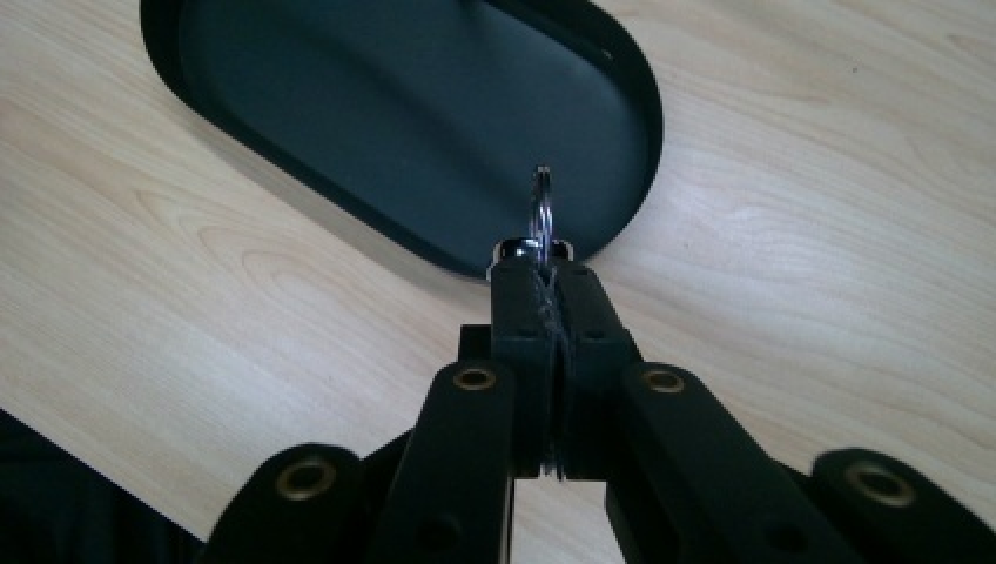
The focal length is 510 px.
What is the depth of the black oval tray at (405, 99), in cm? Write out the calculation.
Real span ≈ 23.2 cm
Edges: (236, 138), (661, 138)
Apparent span = 661 − 236 = 425 px
Distance = focal length × real span / apparent span = 510 × 23.2 / 425 = 27.8 cm
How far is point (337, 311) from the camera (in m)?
0.28
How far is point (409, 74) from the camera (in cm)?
28.5
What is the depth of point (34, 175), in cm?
29.7
